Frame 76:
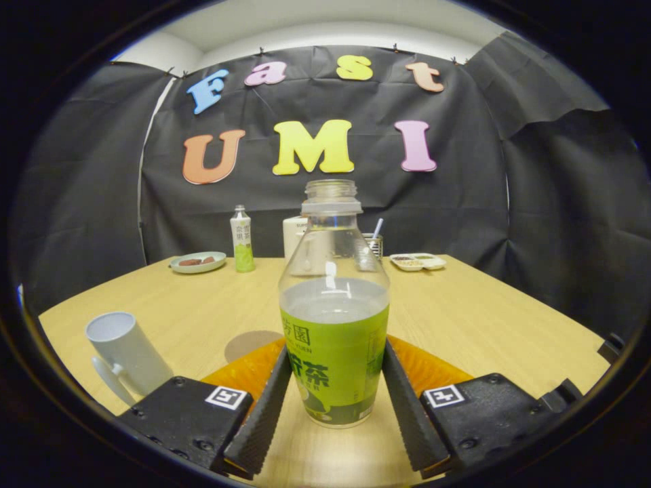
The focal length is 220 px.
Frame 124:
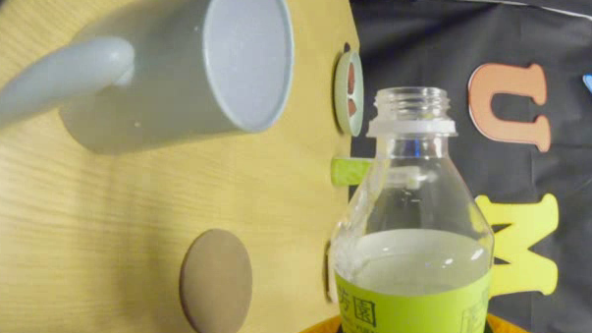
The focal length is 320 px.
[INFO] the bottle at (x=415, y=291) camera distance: 8.4 cm
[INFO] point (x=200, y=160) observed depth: 26.8 cm
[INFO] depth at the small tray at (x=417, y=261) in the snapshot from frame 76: 56.6 cm
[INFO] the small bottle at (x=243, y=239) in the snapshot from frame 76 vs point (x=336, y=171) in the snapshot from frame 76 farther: point (x=336, y=171) in the snapshot from frame 76
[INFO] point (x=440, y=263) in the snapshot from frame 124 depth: 8.5 cm
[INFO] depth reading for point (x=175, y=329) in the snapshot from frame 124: 19.6 cm
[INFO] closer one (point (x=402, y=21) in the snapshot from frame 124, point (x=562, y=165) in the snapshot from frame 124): point (x=562, y=165) in the snapshot from frame 124
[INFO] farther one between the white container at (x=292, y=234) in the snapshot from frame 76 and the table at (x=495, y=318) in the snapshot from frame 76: the white container
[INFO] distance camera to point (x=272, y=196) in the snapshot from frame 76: 81.2 cm
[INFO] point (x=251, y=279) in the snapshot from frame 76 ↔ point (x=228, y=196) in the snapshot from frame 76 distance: 48.5 cm
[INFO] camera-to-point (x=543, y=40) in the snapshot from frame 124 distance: 75.9 cm
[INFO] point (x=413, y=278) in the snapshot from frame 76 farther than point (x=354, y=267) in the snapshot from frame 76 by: 37.6 cm
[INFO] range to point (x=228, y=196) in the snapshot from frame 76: 81.6 cm
